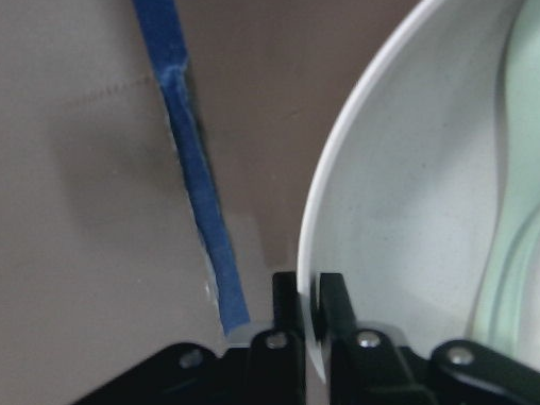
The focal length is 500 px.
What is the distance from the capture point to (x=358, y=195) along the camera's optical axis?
16.3cm

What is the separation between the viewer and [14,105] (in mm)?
130

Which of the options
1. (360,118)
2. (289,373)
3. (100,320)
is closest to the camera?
(289,373)

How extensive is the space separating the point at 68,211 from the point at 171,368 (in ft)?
0.220

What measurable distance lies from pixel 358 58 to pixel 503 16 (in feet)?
0.144

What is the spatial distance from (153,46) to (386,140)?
75 millimetres

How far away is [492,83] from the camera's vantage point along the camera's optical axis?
15.1cm

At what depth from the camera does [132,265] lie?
0.528 ft

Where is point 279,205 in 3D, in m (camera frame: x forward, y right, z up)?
(0.160, 0.003, -0.001)

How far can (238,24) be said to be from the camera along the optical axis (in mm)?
130

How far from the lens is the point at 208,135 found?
144 millimetres

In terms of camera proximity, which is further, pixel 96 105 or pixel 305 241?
pixel 305 241

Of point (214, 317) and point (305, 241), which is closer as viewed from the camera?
point (305, 241)

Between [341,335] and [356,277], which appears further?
[356,277]

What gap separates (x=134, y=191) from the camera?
0.486 ft

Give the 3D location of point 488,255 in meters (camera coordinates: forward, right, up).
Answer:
(0.185, 0.081, -0.020)

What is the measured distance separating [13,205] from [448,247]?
0.472 feet

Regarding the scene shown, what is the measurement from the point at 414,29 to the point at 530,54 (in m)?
0.037

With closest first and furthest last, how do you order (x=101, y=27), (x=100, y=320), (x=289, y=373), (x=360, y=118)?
(x=289, y=373) → (x=101, y=27) → (x=360, y=118) → (x=100, y=320)

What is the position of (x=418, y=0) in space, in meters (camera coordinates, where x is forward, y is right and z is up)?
(0.135, 0.041, 0.056)

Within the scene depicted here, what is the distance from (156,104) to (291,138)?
0.133ft

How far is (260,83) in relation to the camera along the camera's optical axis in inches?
5.46

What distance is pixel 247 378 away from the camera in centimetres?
9.5
